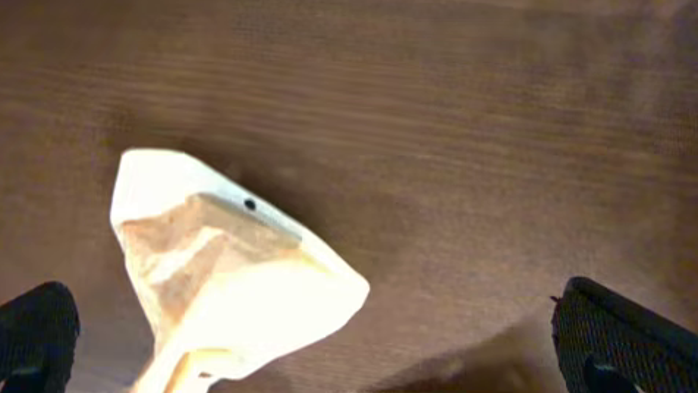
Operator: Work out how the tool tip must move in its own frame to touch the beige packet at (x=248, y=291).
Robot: Left by 38 mm / down by 99 mm / forward by 107 mm.
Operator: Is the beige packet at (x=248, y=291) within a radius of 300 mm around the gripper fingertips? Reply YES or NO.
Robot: YES.
